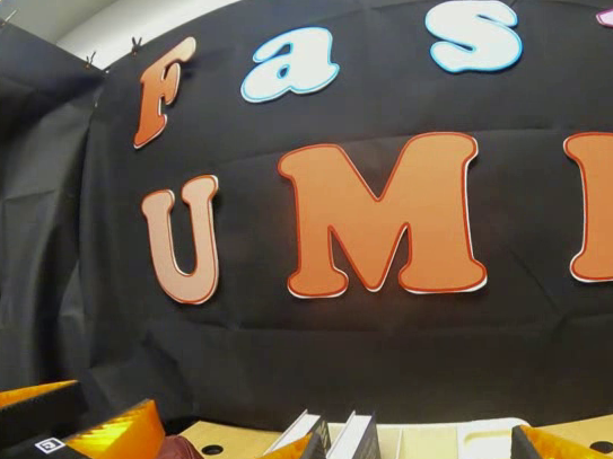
<question>Does the camera see the spot at (114, 309) from a shorter distance than the spot at (350, 236)?</question>
<answer>no</answer>
<question>how far away is the spot at (155, 247) from the camera in this shot
In centimetres, please.</question>
<answer>83.8 centimeters</answer>
<question>Tell me which of the spot at (437, 124) and the spot at (185, 77) is more distant from the lens.</question>
<answer>the spot at (185, 77)</answer>
<question>What's the camera depth reading for the spot at (520, 250) in centimetres?</question>
<answer>52.4 centimeters</answer>
